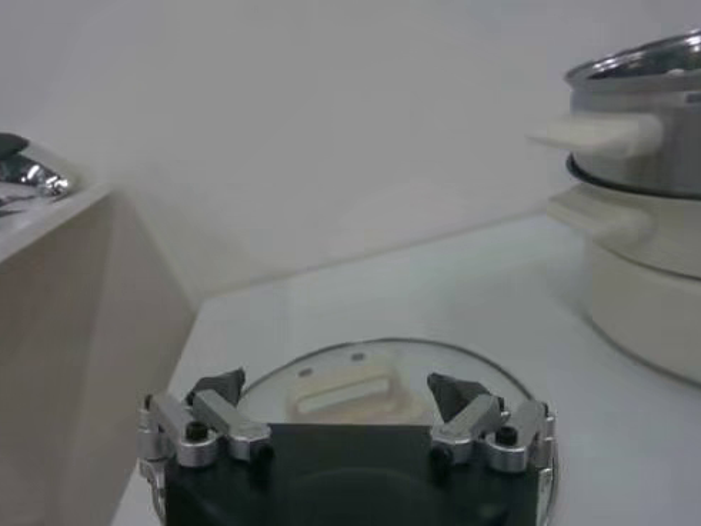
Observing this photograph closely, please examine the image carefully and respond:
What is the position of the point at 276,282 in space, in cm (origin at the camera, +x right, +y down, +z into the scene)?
(-11.1, 2.8, 69.0)

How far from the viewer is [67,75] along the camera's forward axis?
57.9 centimetres

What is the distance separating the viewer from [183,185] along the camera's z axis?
0.643m

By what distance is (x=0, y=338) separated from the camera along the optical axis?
0.692 meters

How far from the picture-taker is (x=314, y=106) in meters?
0.623

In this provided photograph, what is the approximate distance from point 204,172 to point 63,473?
1.981 feet

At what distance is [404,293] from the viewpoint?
57.5 cm

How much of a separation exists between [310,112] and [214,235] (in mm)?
221

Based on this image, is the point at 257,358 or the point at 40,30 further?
the point at 40,30

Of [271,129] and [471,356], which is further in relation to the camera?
[271,129]

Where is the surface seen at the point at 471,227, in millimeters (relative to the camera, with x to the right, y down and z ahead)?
(177, -52, 706)

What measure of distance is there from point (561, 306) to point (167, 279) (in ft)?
1.735

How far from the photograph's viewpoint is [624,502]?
0.287 metres

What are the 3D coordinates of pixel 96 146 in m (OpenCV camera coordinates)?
(-0.345, -0.158, 0.614)

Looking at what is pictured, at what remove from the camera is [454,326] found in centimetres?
48.9

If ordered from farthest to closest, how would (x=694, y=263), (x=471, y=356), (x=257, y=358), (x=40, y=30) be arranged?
(x=40, y=30) → (x=257, y=358) → (x=471, y=356) → (x=694, y=263)

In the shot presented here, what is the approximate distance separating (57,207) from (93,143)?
0.144 metres

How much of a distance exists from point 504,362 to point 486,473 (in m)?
0.297

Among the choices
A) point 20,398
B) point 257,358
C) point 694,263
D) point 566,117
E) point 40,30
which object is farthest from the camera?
point 20,398

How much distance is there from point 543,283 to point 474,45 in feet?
1.046

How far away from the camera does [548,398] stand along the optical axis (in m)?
0.374

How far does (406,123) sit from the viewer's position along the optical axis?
64.3 centimetres

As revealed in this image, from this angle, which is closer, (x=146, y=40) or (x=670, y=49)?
(x=670, y=49)
